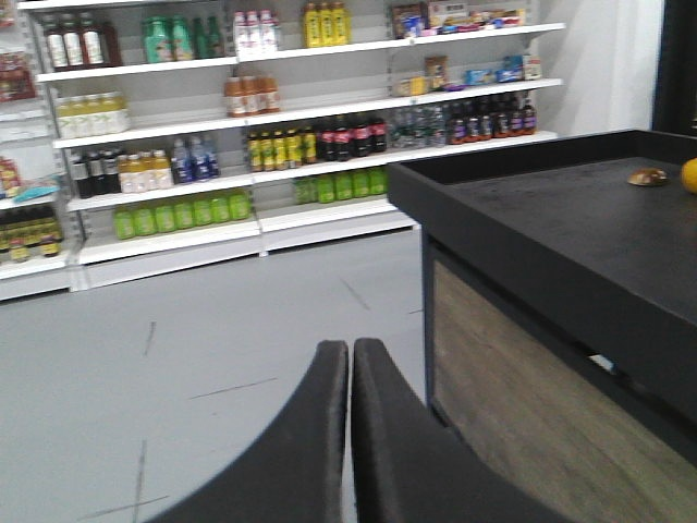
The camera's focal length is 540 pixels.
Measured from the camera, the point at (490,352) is 107.8 cm away.
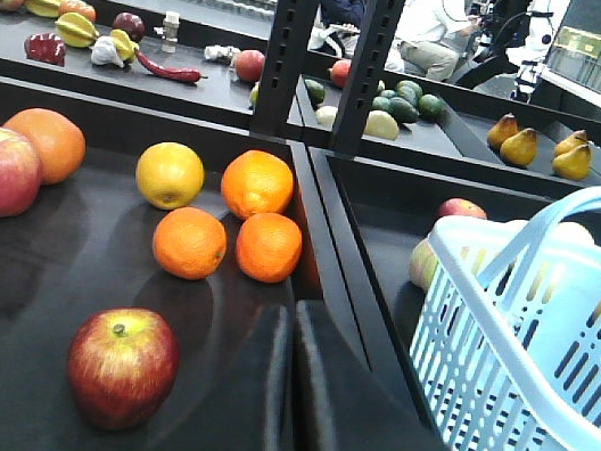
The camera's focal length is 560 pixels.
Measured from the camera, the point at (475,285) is 41.6 cm away.
